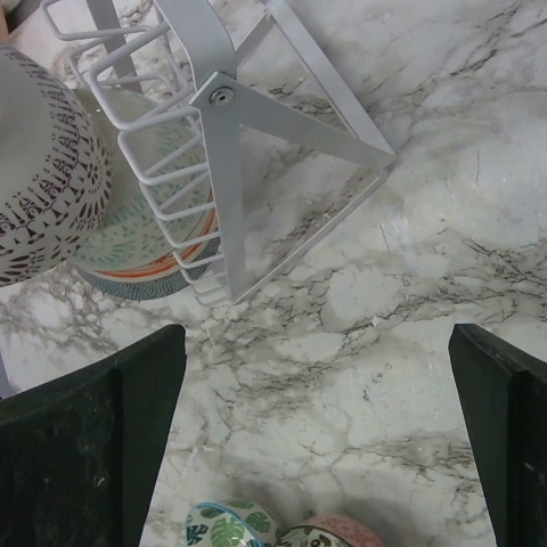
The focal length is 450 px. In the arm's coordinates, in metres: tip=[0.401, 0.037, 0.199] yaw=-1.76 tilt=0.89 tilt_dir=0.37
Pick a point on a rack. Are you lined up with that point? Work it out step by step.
Rack: pixel (218, 101)
Spot straight below the gripper: (473, 264)
Offset right in the image ≈ -0.029 m
Offset up in the image ≈ 0.074 m
Image right, in the arm's axes = (cos(yaw), sin(yaw)) = (cos(-1.76), sin(-1.76)) = (-0.188, -0.982)
Image up, in the arm's axes = (-sin(yaw), cos(yaw)) = (0.982, -0.188)
Move = offset right * image right + offset up * image up = -0.029 * (-0.188, -0.982) + 0.074 * (0.982, -0.188) = (0.078, 0.015) m
New position = tip + move = (0.401, 0.037) + (0.078, 0.015) = (0.479, 0.052) m
Distance to move = sqrt(0.078^2 + 0.015^2) = 0.079 m
Lined up (within 0.02 m)? 0.079 >= 0.02, so no
